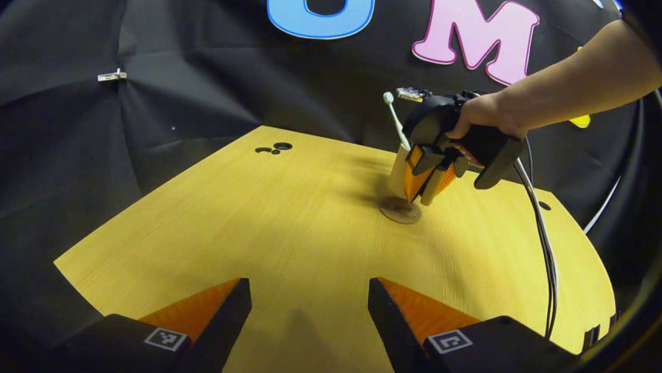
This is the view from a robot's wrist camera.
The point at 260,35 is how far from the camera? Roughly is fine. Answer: Around 54 cm
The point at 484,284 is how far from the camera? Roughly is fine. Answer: Around 31 cm
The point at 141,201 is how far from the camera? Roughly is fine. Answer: Around 35 cm
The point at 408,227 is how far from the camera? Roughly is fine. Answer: Around 44 cm
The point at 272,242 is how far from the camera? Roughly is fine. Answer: Around 35 cm
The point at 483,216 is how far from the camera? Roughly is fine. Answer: Around 50 cm
